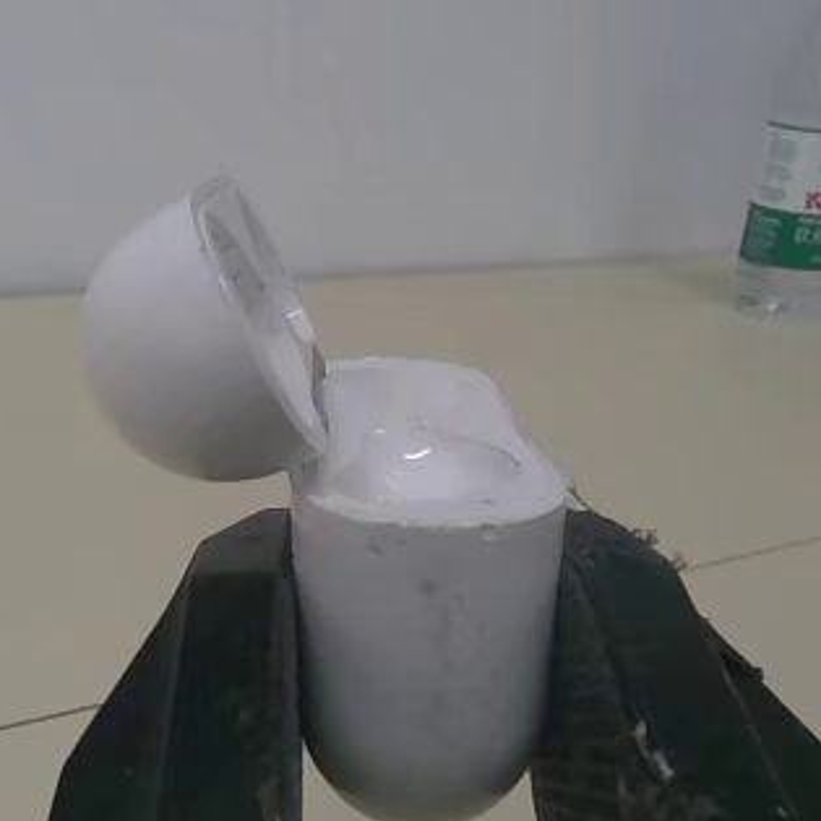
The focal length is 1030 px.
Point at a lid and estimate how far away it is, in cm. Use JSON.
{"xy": [204, 363], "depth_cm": 7.1}
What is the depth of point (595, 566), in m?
0.08
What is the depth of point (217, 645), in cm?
7.0
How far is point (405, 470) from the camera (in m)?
0.07
